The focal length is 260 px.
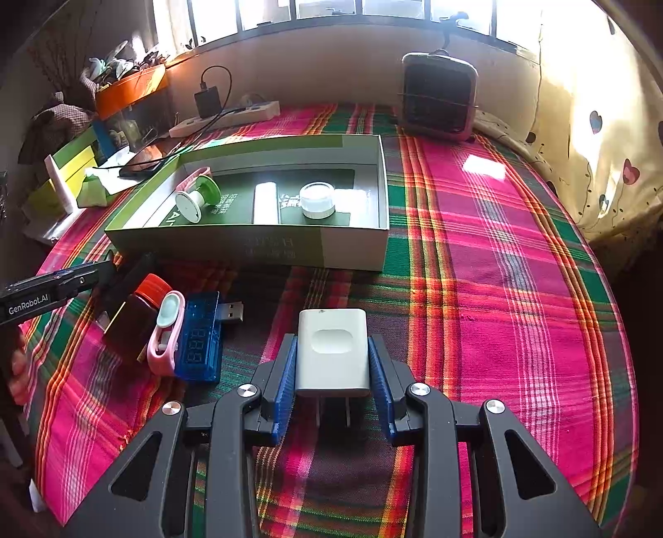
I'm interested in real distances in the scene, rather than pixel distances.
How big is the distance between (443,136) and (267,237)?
0.316 meters

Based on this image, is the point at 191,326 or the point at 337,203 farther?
the point at 337,203

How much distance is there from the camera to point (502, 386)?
0.106 metres

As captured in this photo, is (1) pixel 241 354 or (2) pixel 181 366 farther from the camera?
(1) pixel 241 354

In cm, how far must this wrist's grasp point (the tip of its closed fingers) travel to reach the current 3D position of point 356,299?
3.5

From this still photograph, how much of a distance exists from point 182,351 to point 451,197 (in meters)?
0.246

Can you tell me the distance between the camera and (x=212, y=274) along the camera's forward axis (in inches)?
6.62

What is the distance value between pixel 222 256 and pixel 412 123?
323 mm

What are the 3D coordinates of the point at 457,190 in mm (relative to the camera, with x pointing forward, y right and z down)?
(222, 127, -88)

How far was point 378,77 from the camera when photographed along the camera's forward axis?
403mm

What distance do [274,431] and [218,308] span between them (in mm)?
91

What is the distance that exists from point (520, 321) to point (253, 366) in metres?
0.164

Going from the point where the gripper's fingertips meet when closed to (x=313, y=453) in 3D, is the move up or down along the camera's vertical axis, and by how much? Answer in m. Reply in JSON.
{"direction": "down", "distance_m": 0.044}

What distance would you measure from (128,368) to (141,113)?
0.672m

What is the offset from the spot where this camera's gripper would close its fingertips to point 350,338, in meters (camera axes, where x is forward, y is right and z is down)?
(-0.017, 0.008, -0.009)

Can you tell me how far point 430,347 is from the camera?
127 mm

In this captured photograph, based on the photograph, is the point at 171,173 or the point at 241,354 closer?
the point at 241,354

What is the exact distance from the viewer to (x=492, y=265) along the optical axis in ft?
0.522

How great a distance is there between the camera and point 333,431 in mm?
103

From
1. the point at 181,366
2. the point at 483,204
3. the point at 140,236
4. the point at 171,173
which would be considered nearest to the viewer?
the point at 181,366

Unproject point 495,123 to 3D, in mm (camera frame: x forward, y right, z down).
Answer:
(355, 327, -305)

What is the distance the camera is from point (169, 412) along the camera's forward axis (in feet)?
0.201

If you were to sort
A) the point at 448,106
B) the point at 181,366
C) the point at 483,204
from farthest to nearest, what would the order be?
the point at 448,106 → the point at 483,204 → the point at 181,366

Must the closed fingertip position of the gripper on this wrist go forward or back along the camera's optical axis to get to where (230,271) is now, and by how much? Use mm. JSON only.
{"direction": "forward", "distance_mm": 40}

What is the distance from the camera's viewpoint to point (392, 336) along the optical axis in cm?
13.3

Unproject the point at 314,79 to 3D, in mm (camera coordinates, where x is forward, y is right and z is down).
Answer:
(433, -34, -435)

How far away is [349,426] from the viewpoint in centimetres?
10.4
